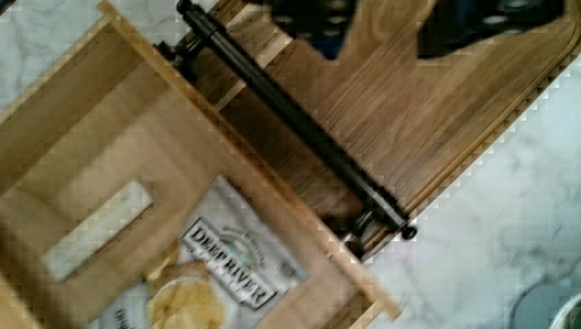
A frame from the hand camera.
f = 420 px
i wonder if the small pale block at (x=96, y=229) is wider than 2 centimeters
=> Yep
Give the true size of the small pale block at (x=96, y=229) along its longest axis. I need it in cm. Answer in a sentence.
=> The estimated length of the small pale block at (x=96, y=229) is 11.9 centimeters.
How far off is the small pale block at (x=96, y=229) from the long black bar handle at (x=295, y=119) (cm)? Answer in a sentence.
=> A straight line from the long black bar handle at (x=295, y=119) to the small pale block at (x=96, y=229) would be 21.4 centimeters long.
Estimate the distance from the camera to the long black bar handle at (x=295, y=119). I need it in cm. Answer in a sentence.
=> In this image, the depth of the long black bar handle at (x=295, y=119) is roughly 37.6 centimeters.
